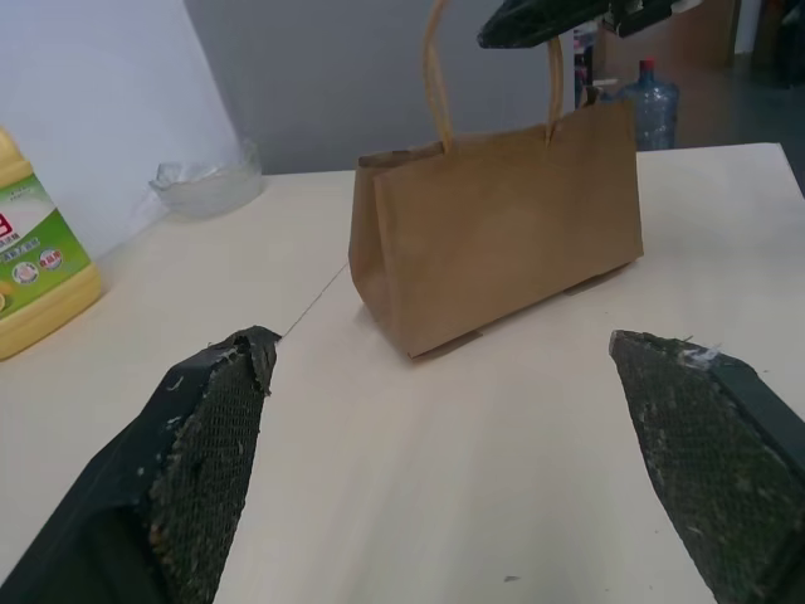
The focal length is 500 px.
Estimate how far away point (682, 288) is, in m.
0.343
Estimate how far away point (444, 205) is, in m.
0.306
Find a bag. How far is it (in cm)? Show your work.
Position in the image: (476, 227)
Endpoints: (354, 210), (594, 104)
Span in the image = sqrt((594 - 354)^2 + (210 - 104)^2) = 262 px
True span ≈ 17.0 cm
Distance from the camera = focal length * true span / span in the image = 500 * 17.0 / 262 = 32.4 cm
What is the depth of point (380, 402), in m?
0.320
